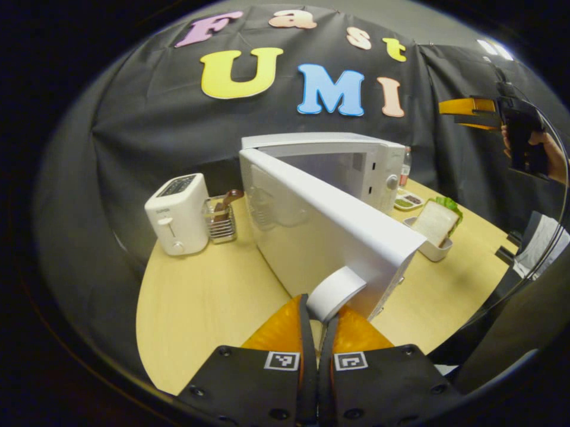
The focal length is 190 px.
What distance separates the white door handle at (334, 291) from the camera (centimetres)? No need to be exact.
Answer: 11 centimetres
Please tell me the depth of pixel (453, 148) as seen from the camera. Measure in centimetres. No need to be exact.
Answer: 78 centimetres
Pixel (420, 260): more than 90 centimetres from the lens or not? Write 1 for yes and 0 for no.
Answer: 0
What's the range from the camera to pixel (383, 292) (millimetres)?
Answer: 99 millimetres
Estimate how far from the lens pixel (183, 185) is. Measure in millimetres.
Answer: 482 millimetres
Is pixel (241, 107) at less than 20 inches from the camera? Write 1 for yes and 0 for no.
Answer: 0
